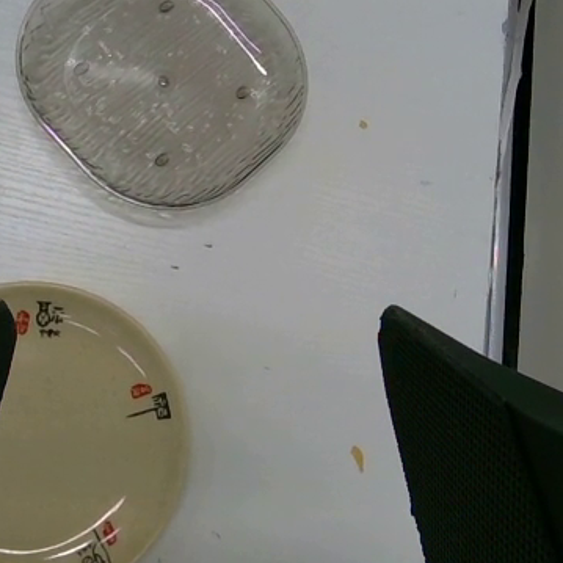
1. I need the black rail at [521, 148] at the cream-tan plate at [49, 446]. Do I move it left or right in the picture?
left
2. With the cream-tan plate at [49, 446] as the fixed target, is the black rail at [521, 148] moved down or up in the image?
down
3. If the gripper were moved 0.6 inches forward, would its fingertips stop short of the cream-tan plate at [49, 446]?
yes
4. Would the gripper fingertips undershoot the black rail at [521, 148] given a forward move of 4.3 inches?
yes
